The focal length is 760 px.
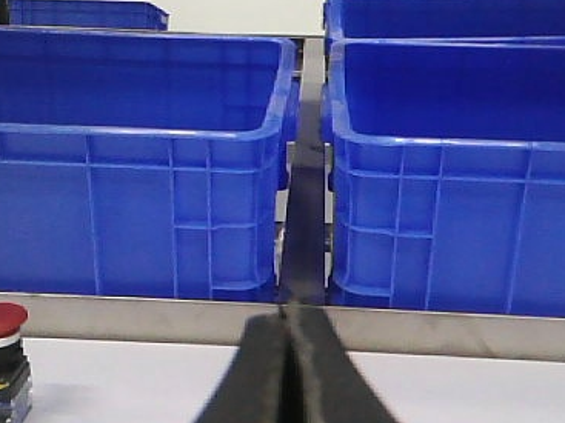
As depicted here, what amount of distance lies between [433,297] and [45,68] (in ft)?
1.698

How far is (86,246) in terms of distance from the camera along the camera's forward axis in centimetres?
60.7

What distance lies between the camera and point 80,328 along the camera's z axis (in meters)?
0.624

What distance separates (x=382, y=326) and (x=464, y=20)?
63.8 centimetres

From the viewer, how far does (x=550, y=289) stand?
0.595 metres

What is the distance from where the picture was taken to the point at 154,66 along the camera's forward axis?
84.7cm

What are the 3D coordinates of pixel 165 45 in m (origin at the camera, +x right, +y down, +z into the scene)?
(-0.131, -0.186, 0.835)

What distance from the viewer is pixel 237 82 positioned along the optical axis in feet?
2.781

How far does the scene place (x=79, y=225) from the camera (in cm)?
59.9

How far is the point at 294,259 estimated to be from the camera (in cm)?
66.8

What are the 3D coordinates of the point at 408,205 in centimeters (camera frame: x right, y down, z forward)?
(9.4, -0.5, 56.9)

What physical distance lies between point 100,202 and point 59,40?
1.090ft

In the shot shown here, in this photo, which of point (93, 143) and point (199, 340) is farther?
point (199, 340)

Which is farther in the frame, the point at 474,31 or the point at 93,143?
the point at 474,31

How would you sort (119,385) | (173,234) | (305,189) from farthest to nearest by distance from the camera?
(305,189), (173,234), (119,385)

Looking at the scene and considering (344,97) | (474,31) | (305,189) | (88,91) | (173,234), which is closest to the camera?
(173,234)

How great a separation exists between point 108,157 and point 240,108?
1.027 feet

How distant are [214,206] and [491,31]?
67.5cm

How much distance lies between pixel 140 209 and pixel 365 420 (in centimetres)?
51.9

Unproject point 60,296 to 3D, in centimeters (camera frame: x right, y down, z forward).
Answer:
(-17.9, 6.8, 61.8)

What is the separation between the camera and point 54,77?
86.0 cm

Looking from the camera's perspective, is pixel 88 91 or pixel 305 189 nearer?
pixel 305 189

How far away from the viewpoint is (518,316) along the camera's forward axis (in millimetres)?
606
